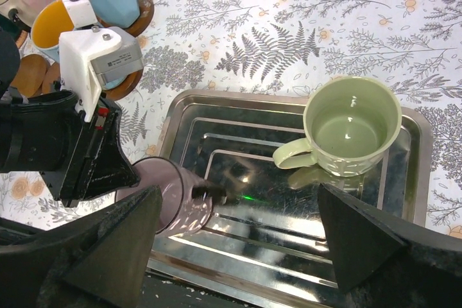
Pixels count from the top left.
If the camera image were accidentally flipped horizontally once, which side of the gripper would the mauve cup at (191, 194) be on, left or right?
Right.
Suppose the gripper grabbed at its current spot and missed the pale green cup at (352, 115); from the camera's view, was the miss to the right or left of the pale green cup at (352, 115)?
Left.
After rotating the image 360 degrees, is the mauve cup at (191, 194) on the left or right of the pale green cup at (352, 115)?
Left.
